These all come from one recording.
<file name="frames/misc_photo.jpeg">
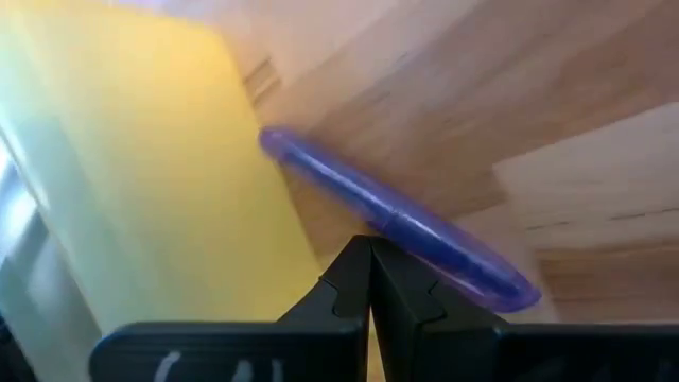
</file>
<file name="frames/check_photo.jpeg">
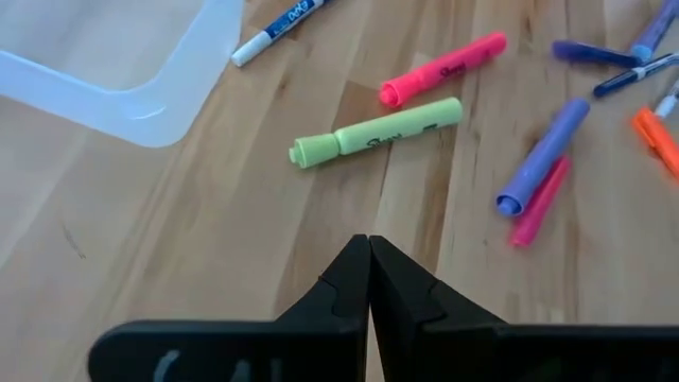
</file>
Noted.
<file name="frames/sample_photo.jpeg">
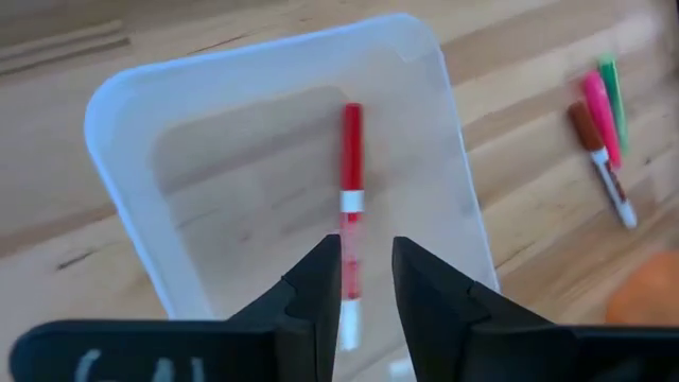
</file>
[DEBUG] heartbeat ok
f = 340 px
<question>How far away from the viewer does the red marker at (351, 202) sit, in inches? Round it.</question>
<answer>It's roughly 7 inches from the lens.</answer>
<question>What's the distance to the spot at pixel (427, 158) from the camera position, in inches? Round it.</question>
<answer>The camera is 8 inches from the spot at pixel (427, 158).</answer>
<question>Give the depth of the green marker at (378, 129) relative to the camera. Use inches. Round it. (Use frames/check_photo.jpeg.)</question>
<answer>Around 9 inches.</answer>
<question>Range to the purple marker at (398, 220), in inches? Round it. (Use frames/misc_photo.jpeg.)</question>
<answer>4 inches, roughly.</answer>
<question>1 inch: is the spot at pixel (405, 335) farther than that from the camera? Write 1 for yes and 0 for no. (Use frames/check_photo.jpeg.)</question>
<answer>1</answer>
